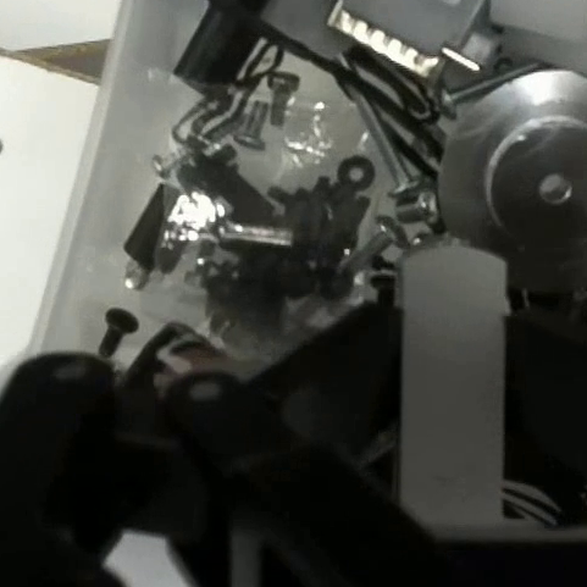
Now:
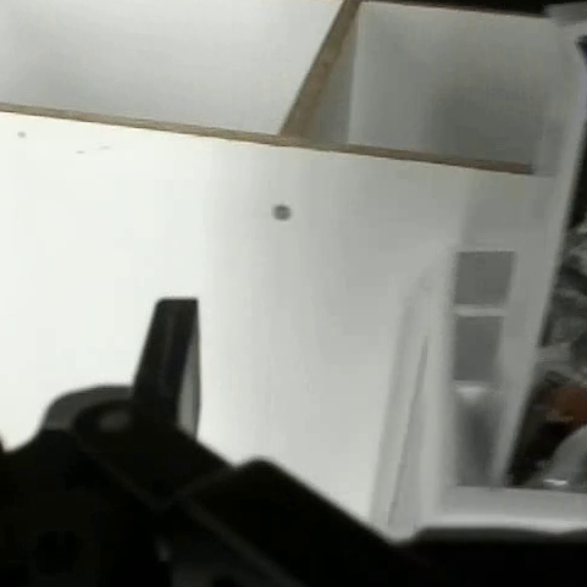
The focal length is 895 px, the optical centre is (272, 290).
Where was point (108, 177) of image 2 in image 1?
out of view
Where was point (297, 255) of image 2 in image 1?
[7, 207]
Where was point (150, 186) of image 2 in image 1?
out of view
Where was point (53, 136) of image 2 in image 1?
out of view
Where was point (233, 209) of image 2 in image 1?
out of view
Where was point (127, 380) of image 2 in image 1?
out of view
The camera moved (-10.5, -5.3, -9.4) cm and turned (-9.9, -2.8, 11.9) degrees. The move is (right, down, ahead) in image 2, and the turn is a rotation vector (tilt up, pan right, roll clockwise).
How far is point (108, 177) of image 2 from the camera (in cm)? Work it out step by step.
In image 1: out of view, so can't triangulate
Depth by eye ≈ 42.3 cm
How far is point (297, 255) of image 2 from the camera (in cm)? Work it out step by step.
In image 1: (7, 207)
Lens distortion: small
Without the rotation = (7, 207) rotated by (9.9, 2.8, -11.9) degrees = (20, 104)
Disparity in x = 20 - 297 = -277 px
Pixels from centre = 20 - 272 = -252 px
Depth = (focal length · move right - pixels from centre · move ahead) / disparity = (895 · (-10.5) - (-252) · (-9.4)) / (-277) = (-9397.5 - 2368.8) / (-277) = -11766.3 / (-277) = 42.5 cm
